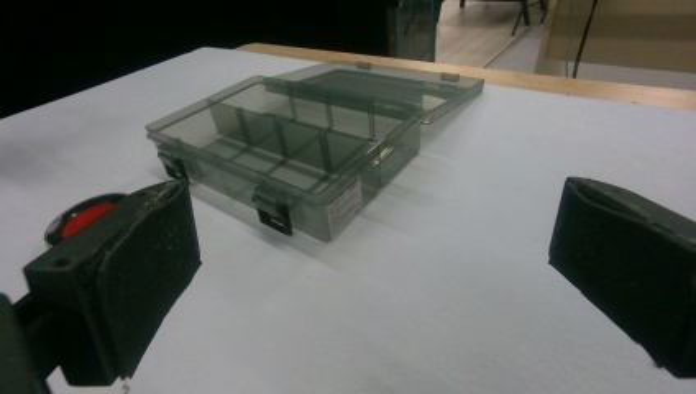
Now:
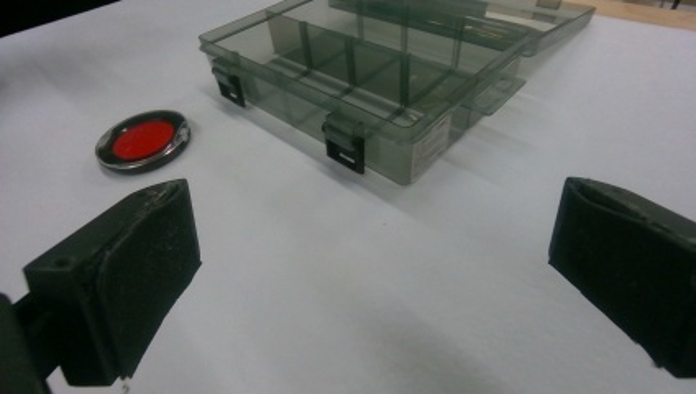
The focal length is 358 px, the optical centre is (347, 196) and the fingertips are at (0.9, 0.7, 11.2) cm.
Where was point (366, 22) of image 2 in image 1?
[298, 102]
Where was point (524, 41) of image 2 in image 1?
[421, 112]
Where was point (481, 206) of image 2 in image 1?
[392, 253]
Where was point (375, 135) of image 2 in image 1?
[298, 201]
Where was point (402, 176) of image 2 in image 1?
[324, 234]
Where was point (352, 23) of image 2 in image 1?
[286, 104]
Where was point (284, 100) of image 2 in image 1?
[222, 177]
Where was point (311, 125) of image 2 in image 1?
[247, 196]
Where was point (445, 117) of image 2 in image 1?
[355, 180]
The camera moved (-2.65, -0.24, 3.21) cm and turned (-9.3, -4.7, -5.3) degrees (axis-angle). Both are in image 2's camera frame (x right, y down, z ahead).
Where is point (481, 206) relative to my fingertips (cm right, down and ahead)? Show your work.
Same point in image 1: (392, 253)
Lens distortion: small
Without the rotation = (392, 253) rotated by (9.3, 4.7, 5.3) degrees = (419, 200)
Parallax in x = 419 - 481 = -62 px
Pixels from centre = 419 - 347 = 72 px
Depth = (focal length * move right - pixels from centre * move ahead) / parallax = (358 * (-2.65) - 72 * 3.21) / (-62) = (-948.7 - 231.12) / (-62) = -1179.82 / (-62) = 19.0 cm
Right of the camera = (x - centre x) * depth / focal length = (481 - 347) * 19.0 / 358 = 7.1 cm
Down from the camera = (y - centre y) * depth / focal length = (206 - 196) * 19.0 / 358 = 0.5 cm
From the fingertips = (right, down, depth) - fingertips = (7.1, 0.5, 19.0) - (0.9, 0.7, 11.2) = (6.2, -0.2, 7.8) cm
Is that point where the fingertips would close? no
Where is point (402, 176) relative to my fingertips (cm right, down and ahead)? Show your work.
Same point in image 1: (324, 234)
Lens distortion: small
Without the rotation = (324, 234) rotated by (9.3, 4.7, 5.3) degrees = (353, 175)
Parallax in x = 353 - 402 = -49 px
Pixels from centre = 353 - 347 = 6 px
Depth = (focal length * move right - pixels from centre * move ahead) / parallax = (358 * (-2.65) - 6 * 3.21) / (-49) = (-948.7 - 19.26) / (-49) = -967.96 / (-49) = 19.8 cm
Right of the camera = (x - centre x) * depth / focal length = (402 - 347) * 19.8 / 358 = 3.0 cm
Down from the camera = (y - centre y) * depth / focal length = (176 - 196) * 19.8 / 358 = -1.1 cm
From the fingertips = (right, down, depth) - fingertips = (3.0, -1.1, 19.8) - (0.9, 0.7, 11.2) = (2.1, -1.8, 8.6) cm
Is that point where the fingertips would close? no
